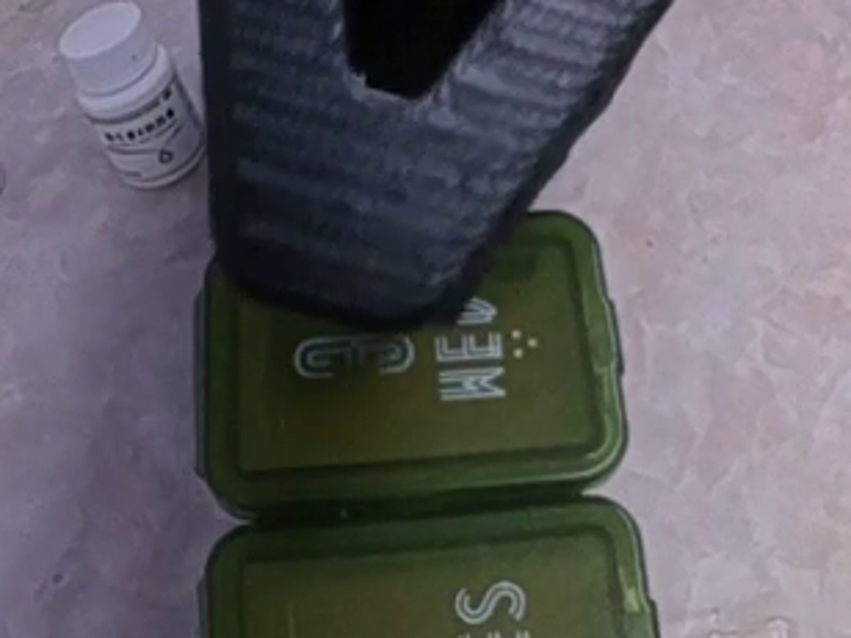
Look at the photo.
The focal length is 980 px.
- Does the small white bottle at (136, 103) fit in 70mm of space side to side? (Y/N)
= Y.
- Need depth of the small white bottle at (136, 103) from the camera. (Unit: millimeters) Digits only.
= 294
